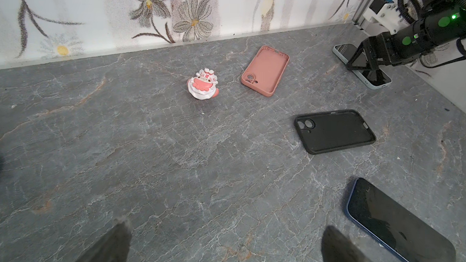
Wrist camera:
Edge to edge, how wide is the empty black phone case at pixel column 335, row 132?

About 7.8 cm, judging by the image.

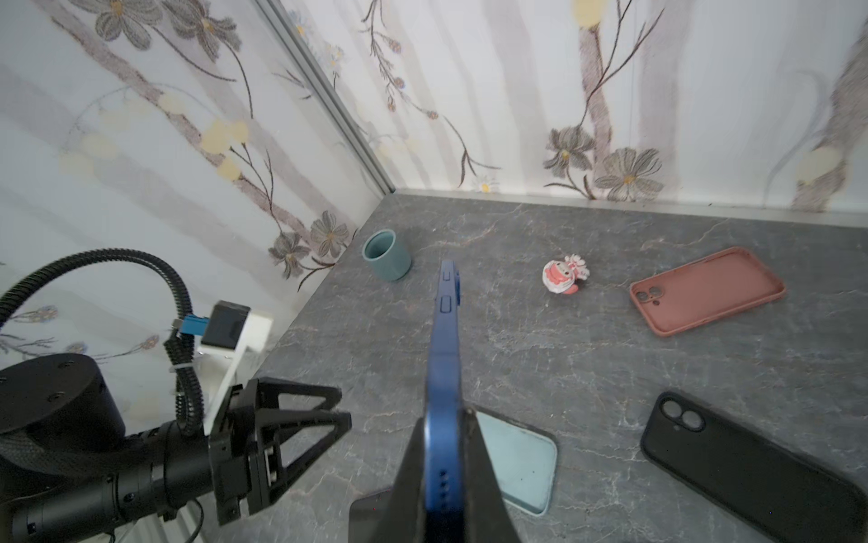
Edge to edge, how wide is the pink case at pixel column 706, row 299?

About 8.1 cm, judging by the image.

